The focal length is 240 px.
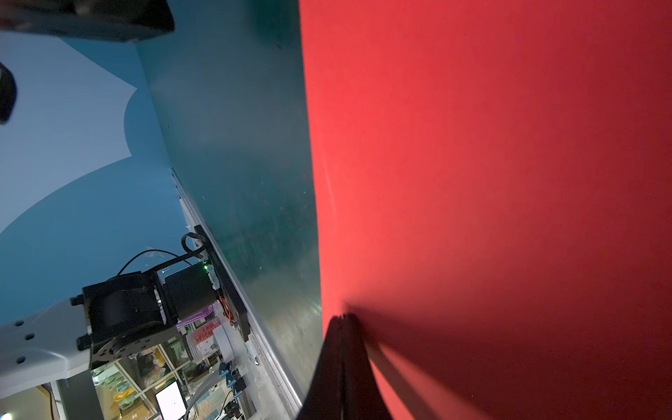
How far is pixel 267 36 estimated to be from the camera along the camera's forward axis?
84 mm

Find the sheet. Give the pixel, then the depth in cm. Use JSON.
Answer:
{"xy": [473, 182], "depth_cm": 4.5}

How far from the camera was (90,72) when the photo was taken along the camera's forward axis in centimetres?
39.8

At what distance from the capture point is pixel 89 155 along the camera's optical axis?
444 millimetres

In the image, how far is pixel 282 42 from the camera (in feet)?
0.256

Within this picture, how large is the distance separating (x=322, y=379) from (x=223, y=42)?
0.453 ft

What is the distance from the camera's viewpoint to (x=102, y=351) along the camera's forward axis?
244 millimetres

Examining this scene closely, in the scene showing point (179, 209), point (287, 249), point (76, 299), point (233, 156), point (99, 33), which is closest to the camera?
point (99, 33)

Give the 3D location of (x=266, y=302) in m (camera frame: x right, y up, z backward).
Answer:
(-0.062, -0.086, -0.200)

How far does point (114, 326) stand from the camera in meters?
0.260

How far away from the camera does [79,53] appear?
0.381 m

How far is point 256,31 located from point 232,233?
180 millimetres

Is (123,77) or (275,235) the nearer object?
(275,235)

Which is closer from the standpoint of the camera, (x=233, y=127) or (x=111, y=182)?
(x=233, y=127)

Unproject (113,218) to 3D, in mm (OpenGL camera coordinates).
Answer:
(-493, -48, -513)

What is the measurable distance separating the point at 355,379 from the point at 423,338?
22 millimetres

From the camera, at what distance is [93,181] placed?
463 mm

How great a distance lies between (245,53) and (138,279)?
0.342 meters
